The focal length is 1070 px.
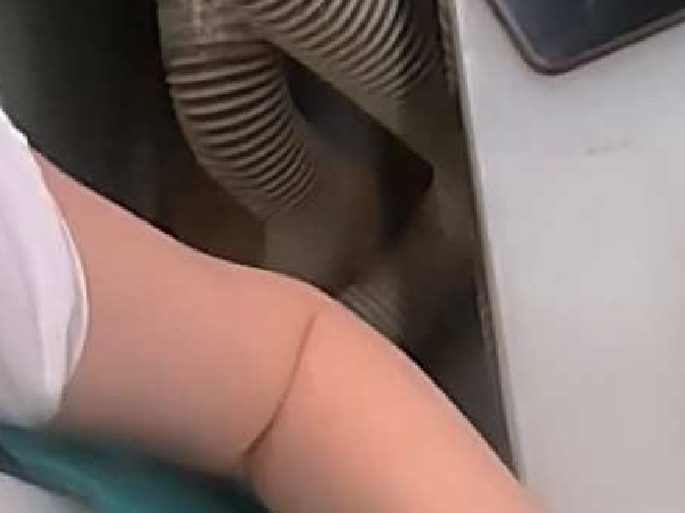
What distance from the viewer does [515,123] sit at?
1.581 feet

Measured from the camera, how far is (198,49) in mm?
994

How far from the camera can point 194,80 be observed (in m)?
1.015

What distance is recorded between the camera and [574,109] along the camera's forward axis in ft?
1.579

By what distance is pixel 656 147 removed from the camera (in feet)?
1.552

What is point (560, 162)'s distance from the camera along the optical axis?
1.553 feet

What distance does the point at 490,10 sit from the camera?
0.513 meters

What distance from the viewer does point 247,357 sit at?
37.6 cm

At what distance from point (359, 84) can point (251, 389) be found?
607 mm

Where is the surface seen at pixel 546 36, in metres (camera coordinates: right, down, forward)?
(0.096, -0.102, 0.496)

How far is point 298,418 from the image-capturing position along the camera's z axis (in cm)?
37.0

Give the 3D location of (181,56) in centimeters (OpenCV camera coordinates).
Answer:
(-14.0, -17.7, 99.8)

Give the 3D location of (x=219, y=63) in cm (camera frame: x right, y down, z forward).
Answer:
(-10.8, -17.3, 100.4)
